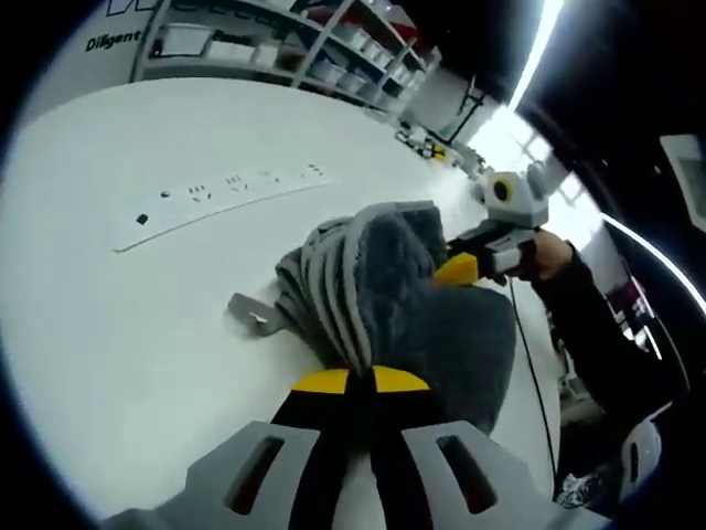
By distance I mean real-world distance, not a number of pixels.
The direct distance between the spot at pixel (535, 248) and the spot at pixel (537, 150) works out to 5.875 metres.
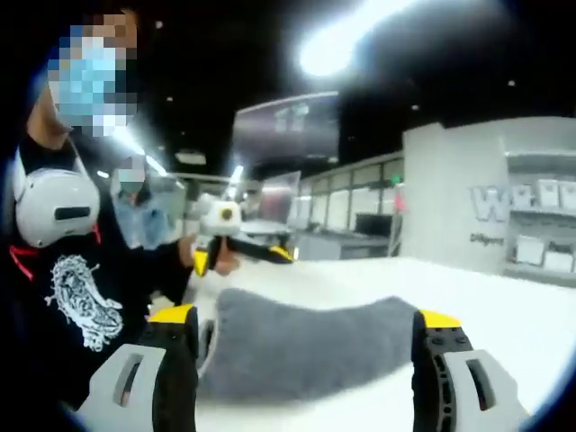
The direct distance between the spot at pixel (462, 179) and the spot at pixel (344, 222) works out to 3.183 metres.
